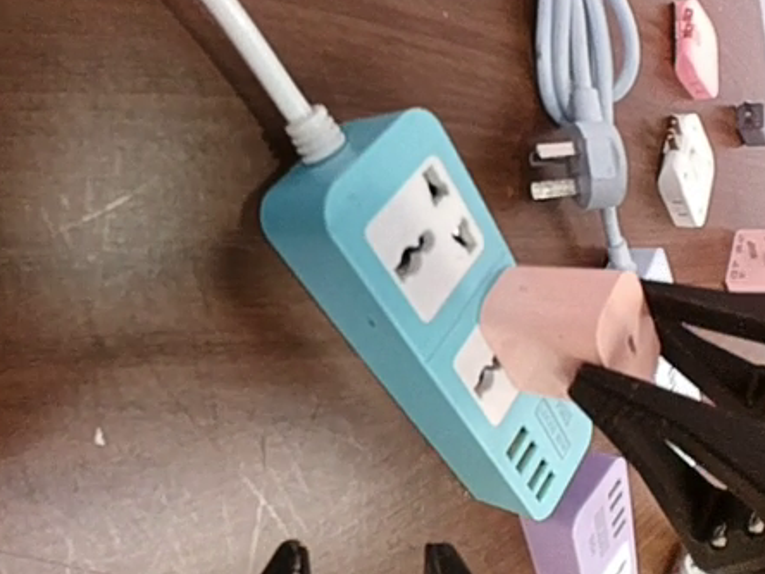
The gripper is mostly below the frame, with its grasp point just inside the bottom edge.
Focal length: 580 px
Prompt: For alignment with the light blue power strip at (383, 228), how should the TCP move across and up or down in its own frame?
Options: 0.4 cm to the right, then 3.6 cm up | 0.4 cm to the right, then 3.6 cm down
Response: 0.4 cm to the right, then 3.6 cm up

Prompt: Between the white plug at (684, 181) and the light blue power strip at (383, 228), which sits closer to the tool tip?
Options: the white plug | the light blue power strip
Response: the light blue power strip

